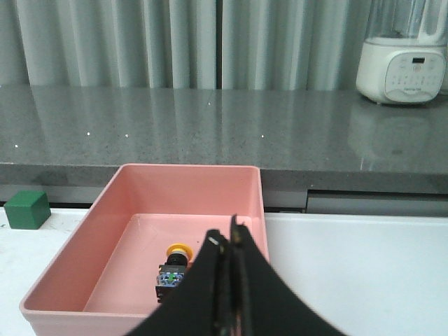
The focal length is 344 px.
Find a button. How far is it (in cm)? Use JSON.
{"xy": [173, 267], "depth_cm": 46.3}
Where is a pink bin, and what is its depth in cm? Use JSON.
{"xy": [106, 203], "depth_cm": 51.8}
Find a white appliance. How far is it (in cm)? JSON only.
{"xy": [400, 63], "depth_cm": 90.7}
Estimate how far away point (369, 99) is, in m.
1.05
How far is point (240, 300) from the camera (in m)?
0.08
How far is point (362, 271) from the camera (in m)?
0.52
